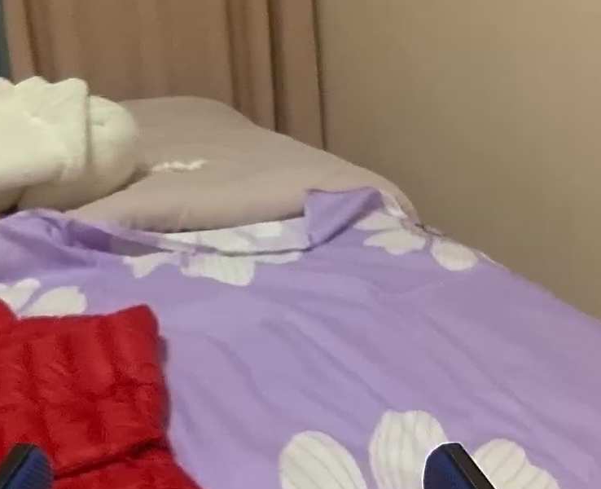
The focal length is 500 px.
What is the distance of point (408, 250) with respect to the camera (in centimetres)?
51.8

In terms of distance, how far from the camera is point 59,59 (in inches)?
45.08

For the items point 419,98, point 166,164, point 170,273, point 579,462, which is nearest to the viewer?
point 579,462

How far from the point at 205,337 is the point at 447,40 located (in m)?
0.783

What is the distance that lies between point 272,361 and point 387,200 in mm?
333

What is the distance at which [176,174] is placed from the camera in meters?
0.710

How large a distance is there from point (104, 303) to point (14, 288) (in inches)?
5.46

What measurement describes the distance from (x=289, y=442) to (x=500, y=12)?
0.788 meters

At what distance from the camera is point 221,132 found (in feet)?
3.109

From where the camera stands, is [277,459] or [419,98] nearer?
[277,459]

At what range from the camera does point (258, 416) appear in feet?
0.997

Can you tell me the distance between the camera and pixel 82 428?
0.848ft

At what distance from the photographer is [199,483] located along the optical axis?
252mm

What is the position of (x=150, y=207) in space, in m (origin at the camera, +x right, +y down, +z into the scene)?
(-0.185, -0.048, 0.600)

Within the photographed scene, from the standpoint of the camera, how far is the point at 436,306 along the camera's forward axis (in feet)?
1.385

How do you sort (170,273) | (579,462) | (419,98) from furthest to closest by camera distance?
(419,98) > (170,273) > (579,462)

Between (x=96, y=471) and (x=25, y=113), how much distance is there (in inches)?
22.08

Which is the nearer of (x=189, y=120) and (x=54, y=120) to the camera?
(x=54, y=120)

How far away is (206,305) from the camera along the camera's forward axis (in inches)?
17.02

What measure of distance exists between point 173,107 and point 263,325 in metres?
0.873

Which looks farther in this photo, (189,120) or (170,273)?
(189,120)

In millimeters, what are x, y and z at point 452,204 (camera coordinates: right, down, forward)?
(315, -86, 1001)

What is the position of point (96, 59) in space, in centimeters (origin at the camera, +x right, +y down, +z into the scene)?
(-51.8, -50.1, 117.3)
